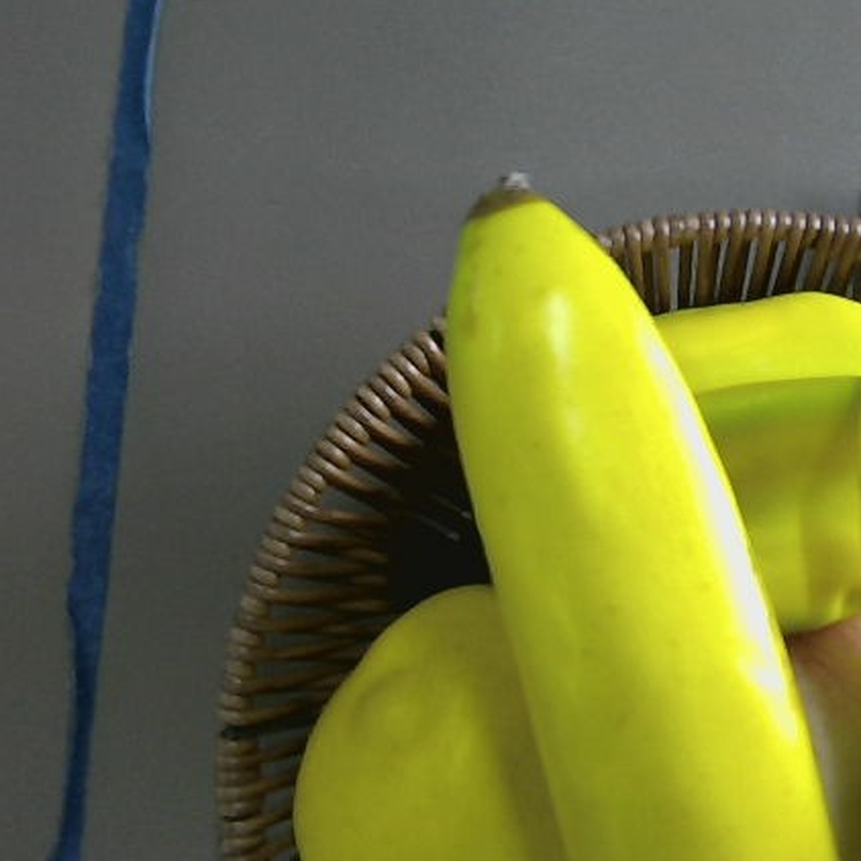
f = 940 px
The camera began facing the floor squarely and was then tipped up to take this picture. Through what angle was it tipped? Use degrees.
1°

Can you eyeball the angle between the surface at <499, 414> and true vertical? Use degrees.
45°

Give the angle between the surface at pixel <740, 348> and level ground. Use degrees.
53°

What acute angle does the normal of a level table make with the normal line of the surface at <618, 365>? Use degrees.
24°

